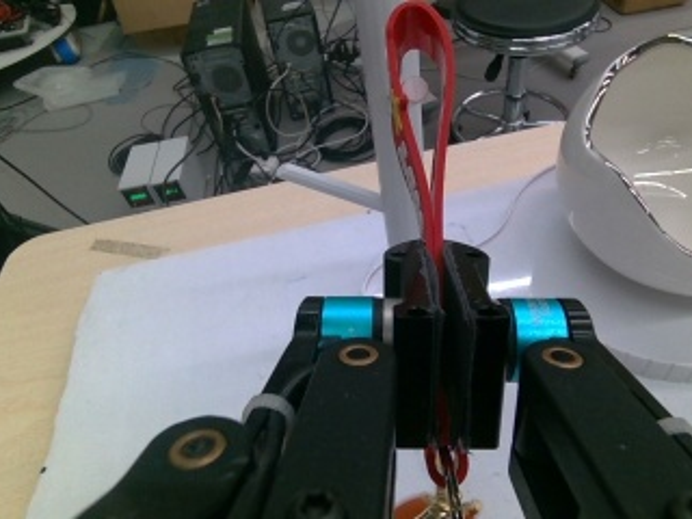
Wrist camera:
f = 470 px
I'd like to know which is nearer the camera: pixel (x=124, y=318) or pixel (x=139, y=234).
pixel (x=124, y=318)

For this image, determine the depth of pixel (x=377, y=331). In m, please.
0.086

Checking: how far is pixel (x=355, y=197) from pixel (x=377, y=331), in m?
0.128

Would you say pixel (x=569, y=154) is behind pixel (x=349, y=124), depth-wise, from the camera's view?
No

